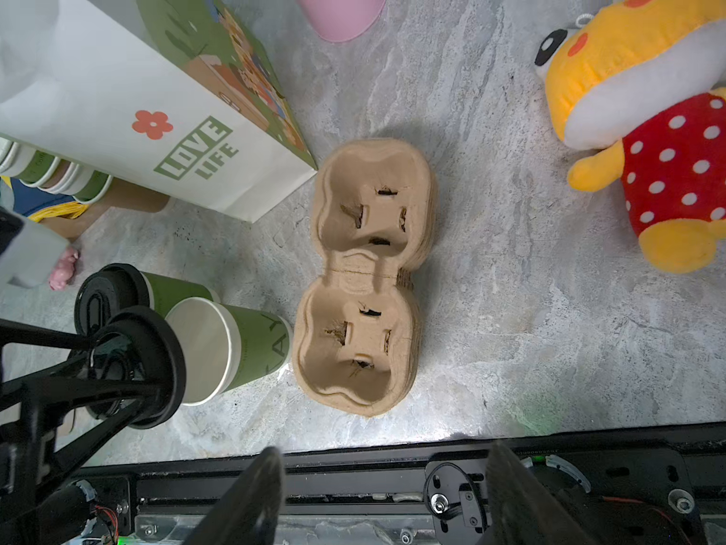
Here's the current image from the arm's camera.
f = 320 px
Input: In the camera view, does sliding the yellow plush toy away from the brown cup carrier mean moving it right or left?
Options: left | right
Output: right
Input: If the picture were rotated 90 degrees to the right, would the black lid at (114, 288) sit above or below the pink cup?
Options: above | below
Output: above
Input: Scanning the gripper left-to-right across the camera view, does it line up with the yellow plush toy before or after crossing where it is now?
Options: after | before
Output: after
Input: Is the sign of range_to(the brown cup carrier) minus range_to(the yellow plush toy) negative or positive?
Options: negative | positive
Output: positive
Input: Would a stick that only spans the distance from the camera to the pink cup be long enough to touch the yellow plush toy from the camera?
Options: yes | no
Output: yes
Input: An instruction says 'move ___ from the black lid to reach the pink cup' in the camera's view. Which word would make it wrong, right or left?
Options: right | left
Output: left
